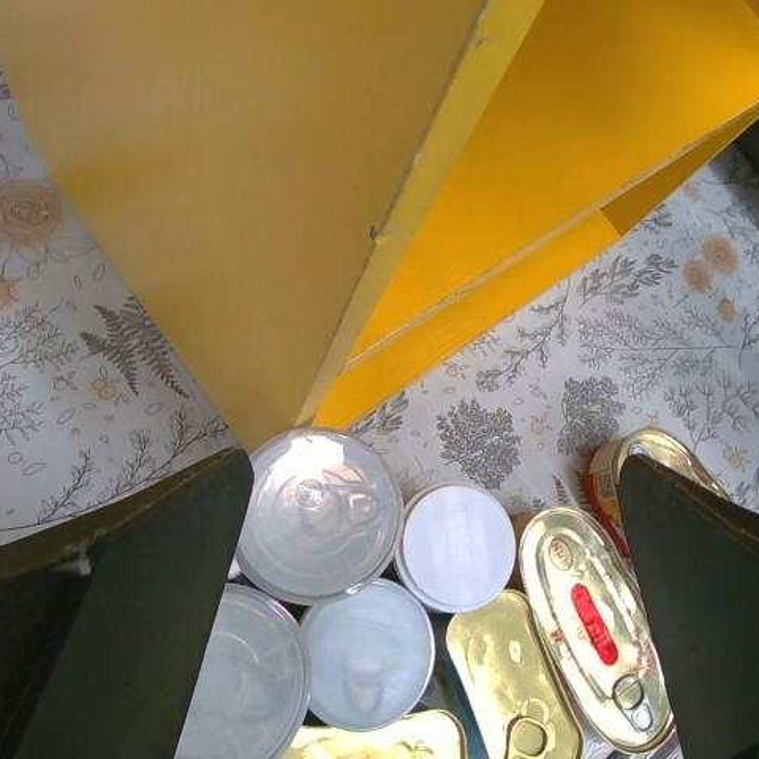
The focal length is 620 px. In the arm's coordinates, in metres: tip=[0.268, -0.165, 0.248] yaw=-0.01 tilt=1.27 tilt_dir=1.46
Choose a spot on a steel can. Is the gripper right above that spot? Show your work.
Steel can: at (426, 734)
Going straight down, the gripper lands at: (347, 523)
Offset right in the image ≈ 0.063 m
Offset up in the image ≈ -0.087 m
Image right, in the arm's axes = (cos(yaw), sin(yaw)) = (cos(-0.01), sin(-0.01)) = (1.000, -0.010)
Image up, in the arm's axes = (-sin(yaw), cos(yaw)) = (0.010, 1.000)
Move = offset right × image right + offset up × image up = 0.063 × (1.000, -0.010) + (-0.087) × (0.010, 1.000) = (0.062, -0.088) m
New position = tip + move = (0.268, -0.165) + (0.062, -0.088) = (0.330, -0.253) m
Length of the move = √(0.062² + (-0.088)²) = 0.108 m
Lined up (within 0.02 m)? 0.108 ≥ 0.02, so no
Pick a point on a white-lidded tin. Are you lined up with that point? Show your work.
White-lidded tin: at (323, 521)
Going straight down, the gripper lands at: (347, 523)
Offset right in the image ≈ -0.010 m
Offset up in the image ≈ 0.001 m
Image right, in the arm's axes = (cos(yaw), sin(yaw)) = (cos(-0.01), sin(-0.01)) = (1.000, -0.010)
Image up, in the arm's axes = (-sin(yaw), cos(yaw)) = (0.010, 1.000)
Move = offset right × image right + offset up × image up = -0.010 × (1.000, -0.010) + 0.001 × (0.010, 1.000) = (-0.010, 0.001) m
New position = tip + move = (0.268, -0.165) + (-0.010, 0.001) = (0.258, -0.164) m
Length of the move = √((-0.010)² + 0.001²) = 0.010 m
Lined up (within 0.02 m)? 0.010 < 0.02, so yes
